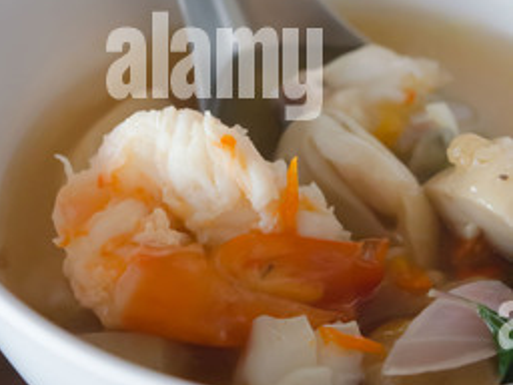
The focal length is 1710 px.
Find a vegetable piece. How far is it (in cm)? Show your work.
Position in the image: (299, 361)
Edge pixels: (243, 355), (361, 369)
Size in pixels = √((361 − 243)² + (369 − 355)²) = 119 px
True size ≈ 1.7 cm
Depth = focal length × true size / size in pixels = 1710 × 1.7 / 119 = 24.4 cm
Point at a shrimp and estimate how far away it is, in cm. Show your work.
Position in the image: (203, 235)
Edge pixels: (59, 199), (379, 279)
Size in pixels = √((379 − 59)² + (279 − 199)²) = 330 px
True size ≈ 5.2 cm
Depth = focal length × true size / size in pixels = 1710 × 5.2 / 330 = 26.9 cm
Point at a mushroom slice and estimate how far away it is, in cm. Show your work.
Position in the image: (363, 183)
Edge pixels: (295, 123), (435, 249)
Size in pixels = √((435 − 295)² + (249 − 123)²) = 188 px
True size ≈ 3.2 cm
Depth = focal length × true size / size in pixels = 1710 × 3.2 / 188 = 29.1 cm
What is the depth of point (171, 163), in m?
0.268
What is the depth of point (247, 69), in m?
0.309
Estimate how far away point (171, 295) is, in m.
0.258
